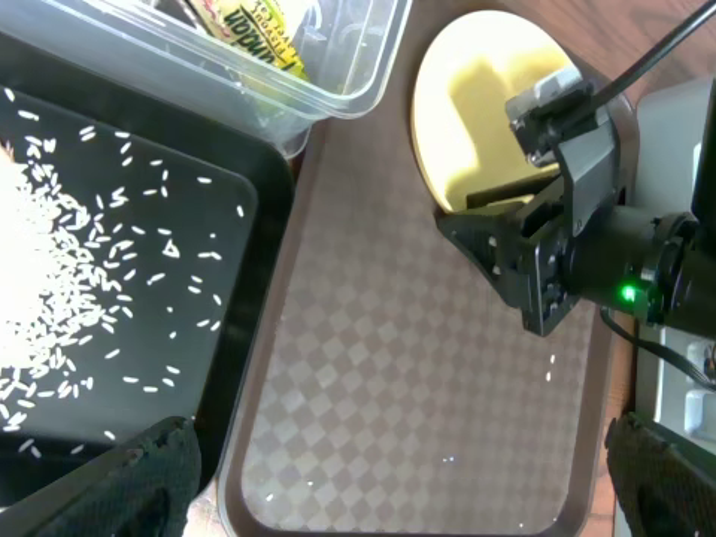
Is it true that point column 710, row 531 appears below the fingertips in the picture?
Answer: yes
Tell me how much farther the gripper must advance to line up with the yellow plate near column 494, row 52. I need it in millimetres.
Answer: 345
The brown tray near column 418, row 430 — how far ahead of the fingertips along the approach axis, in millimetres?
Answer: 180
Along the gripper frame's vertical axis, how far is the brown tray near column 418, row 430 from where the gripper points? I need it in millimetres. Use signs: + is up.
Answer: -174
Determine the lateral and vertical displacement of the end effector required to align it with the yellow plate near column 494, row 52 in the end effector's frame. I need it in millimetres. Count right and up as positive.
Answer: 73, 58
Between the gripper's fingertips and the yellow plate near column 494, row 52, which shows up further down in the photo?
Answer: the gripper's fingertips
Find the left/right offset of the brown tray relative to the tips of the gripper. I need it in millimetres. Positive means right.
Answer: 12
